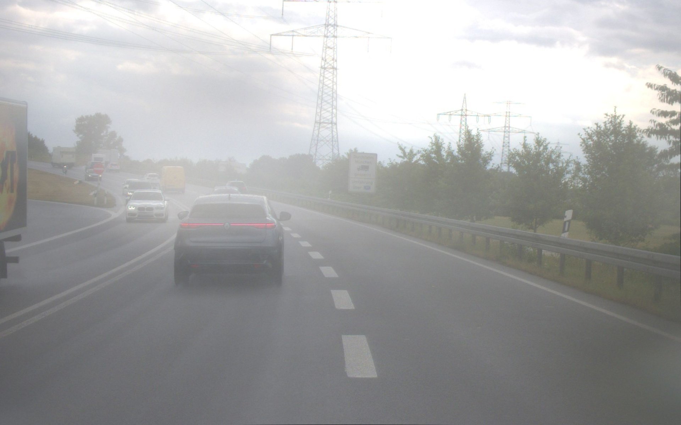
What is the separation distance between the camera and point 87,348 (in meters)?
12.1

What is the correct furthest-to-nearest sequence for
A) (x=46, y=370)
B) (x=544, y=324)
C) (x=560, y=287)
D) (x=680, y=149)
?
1. (x=680, y=149)
2. (x=560, y=287)
3. (x=544, y=324)
4. (x=46, y=370)

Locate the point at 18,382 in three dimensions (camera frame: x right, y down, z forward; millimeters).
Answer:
(-2565, 1393, 9758)

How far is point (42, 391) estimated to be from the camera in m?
9.25

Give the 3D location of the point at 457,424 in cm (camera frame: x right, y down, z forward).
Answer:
(80, 143, 811)

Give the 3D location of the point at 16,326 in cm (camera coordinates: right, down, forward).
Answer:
(-364, 133, 1372)

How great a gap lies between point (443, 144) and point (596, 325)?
2213 inches

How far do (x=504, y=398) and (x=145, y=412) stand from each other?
2.73 m

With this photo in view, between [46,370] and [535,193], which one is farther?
[535,193]

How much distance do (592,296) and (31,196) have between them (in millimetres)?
9256

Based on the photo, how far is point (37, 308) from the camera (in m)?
15.9

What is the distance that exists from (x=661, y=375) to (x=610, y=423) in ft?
7.97

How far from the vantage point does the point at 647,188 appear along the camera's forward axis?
38.3 meters

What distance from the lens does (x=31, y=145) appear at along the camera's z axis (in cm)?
2019

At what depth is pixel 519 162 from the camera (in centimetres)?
4898

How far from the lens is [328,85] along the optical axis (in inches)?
2764

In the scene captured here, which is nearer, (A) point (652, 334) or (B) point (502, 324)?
(A) point (652, 334)

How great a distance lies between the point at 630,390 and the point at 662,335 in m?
3.97

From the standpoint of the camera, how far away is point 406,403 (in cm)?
885

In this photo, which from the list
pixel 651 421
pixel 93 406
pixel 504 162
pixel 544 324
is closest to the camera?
pixel 651 421

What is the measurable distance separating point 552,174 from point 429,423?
41.8 m

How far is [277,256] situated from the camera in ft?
60.9

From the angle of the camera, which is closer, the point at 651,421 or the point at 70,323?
the point at 651,421
